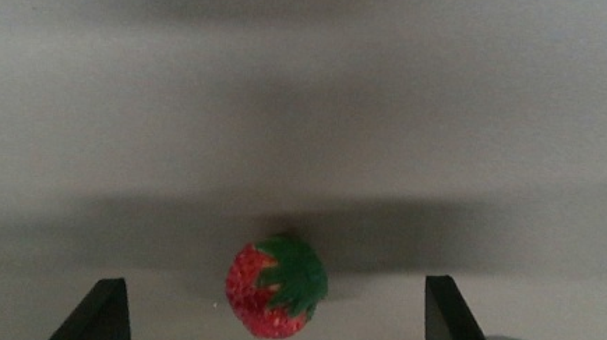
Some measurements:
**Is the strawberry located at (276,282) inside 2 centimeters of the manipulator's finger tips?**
yes

